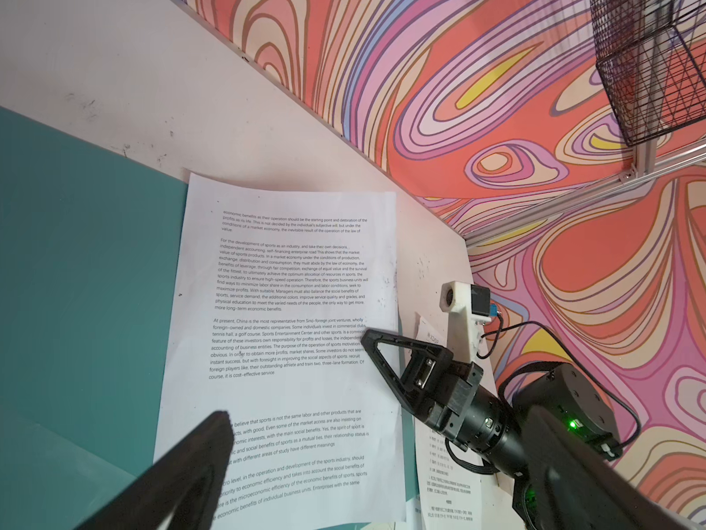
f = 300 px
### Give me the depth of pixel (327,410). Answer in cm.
29.3

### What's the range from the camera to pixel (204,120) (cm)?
33.4

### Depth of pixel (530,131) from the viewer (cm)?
58.9

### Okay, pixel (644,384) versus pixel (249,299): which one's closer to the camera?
pixel (249,299)

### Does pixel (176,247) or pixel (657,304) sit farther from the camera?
pixel (657,304)

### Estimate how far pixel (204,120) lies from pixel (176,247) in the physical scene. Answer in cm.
14.6

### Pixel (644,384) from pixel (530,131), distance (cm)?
55.6

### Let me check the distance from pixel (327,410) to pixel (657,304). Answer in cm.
76.1

